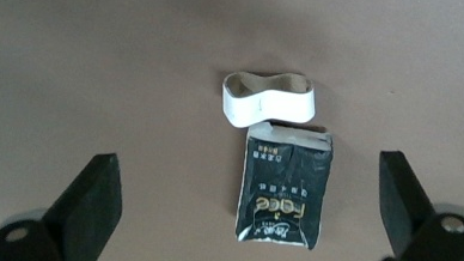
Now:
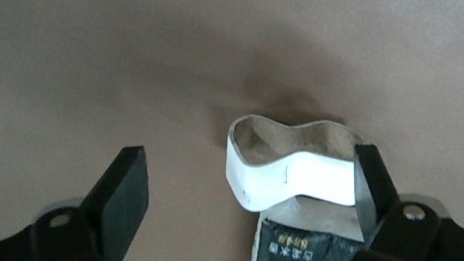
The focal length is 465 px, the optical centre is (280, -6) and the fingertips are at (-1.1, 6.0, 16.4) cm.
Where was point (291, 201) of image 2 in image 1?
[266, 125]
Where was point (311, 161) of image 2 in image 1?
[277, 95]
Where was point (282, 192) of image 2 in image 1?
[259, 116]
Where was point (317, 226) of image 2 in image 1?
[284, 140]
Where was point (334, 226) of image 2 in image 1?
[295, 140]
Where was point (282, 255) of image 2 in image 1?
[262, 159]
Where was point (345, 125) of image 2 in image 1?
[302, 75]
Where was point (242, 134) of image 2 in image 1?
[233, 84]
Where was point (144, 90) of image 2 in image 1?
[166, 58]
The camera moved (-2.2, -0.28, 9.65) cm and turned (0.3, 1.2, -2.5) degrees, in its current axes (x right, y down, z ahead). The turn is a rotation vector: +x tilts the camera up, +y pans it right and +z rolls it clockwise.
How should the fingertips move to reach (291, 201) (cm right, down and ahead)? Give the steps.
In image 1: (266, 125)
Lens distortion: small
With the camera's turn undone = (266, 125) rotated by (-0.3, -1.2, 2.5) degrees = (250, 127)
Parallax in y = 127 − 201 = -74 px
Pixels from centre = 127 − (-6) = 133 px
Depth = (focal length × move down − pixels from centre × move ahead) / parallax = (465 × (-0.28) − 133 × 9.65) / (-74) = (-130.2 − 1283.45) / (-74) = -1413.65 / (-74) = 19.1 cm
Right of the camera = (x − centre x) × depth / focal length = (291 − 280) × 19.1 / 465 = 0.5 cm
Down from the camera = (y − centre y) × depth / focal length = (201 − (-6)) × 19.1 / 465 = 8.5 cm
Offset = (right, down, depth) − fingertips = (0.5, 8.5, 19.1) − (-1.1, 6.0, 16.4) = (1.6, 2.5, 2.7) cm
Between the fingers? no
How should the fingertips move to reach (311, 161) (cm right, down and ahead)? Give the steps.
In image 1: (277, 95)
Lens distortion: small
With the camera's turn undone = (277, 95) rotated by (-0.3, -1.2, 2.5) degrees = (263, 97)
Parallax in y = 97 − 161 = -64 px
Pixels from centre = 97 − (-6) = 103 px
Depth = (focal length × move down − pixels from centre × move ahead) / parallax = (465 × (-0.28) − 103 × 9.65) / (-64) = (-130.2 − 993.95) / (-64) = -1124.15 / (-64) = 17.6 cm
Right of the camera = (x − centre x) × depth / focal length = (311 − 280) × 17.6 / 465 = 1.2 cm
Down from the camera = (y − centre y) × depth / focal length = (161 − (-6)) × 17.6 / 465 = 6.3 cm
Offset = (right, down, depth) − fingertips = (1.2, 6.3, 17.6) − (-1.1, 6.0, 16.4) = (2.3, 0.3, 1.2) cm
Between the fingers? maybe
